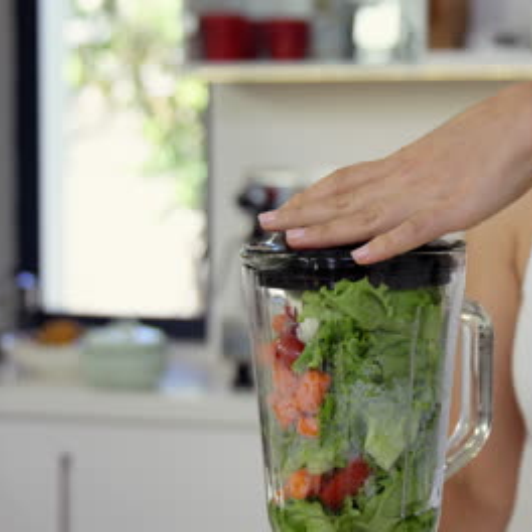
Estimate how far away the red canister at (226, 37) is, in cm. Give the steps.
Opposite edges: (199, 37), (252, 37)
True span ≈ 11.7 cm
Span in the image = 252 - 199 = 53 px
Focal length ≈ 1210 px
Depth = focal length * true span / span in the image = 1210 * 11.7 / 53 = 267.1 cm
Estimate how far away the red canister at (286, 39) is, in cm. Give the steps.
Opposite edges: (256, 37), (310, 37)
True span ≈ 11.7 cm
Span in the image = 310 - 256 = 54 px
Depth = focal length * true span / span in the image = 1210 * 11.7 / 54 = 262.2 cm
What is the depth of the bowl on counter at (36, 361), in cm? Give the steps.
Opposite edges: (3, 353), (80, 365)
True span ≈ 17.0 cm
Span in the image = sqrt((80 - 3)^2 + (365 - 353)^2) = 78 px
Depth = focal length * true span / span in the image = 1210 * 17.0 / 78 = 263.7 cm
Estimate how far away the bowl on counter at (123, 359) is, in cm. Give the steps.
Opposite edges: (80, 354), (166, 354)
True span ≈ 17.7 cm
Span in the image = 166 - 80 = 86 px
Depth = focal length * true span / span in the image = 1210 * 17.7 / 86 = 249.0 cm
